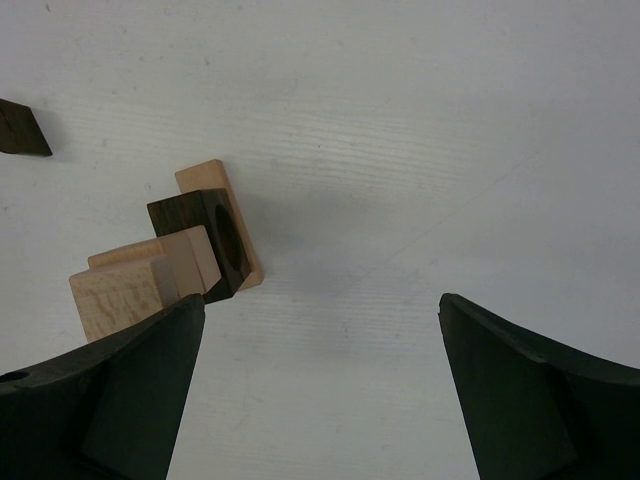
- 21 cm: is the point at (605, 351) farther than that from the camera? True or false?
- True.
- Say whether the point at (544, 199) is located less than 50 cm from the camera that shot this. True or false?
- True.
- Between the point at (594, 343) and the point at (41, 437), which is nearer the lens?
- The point at (41, 437).
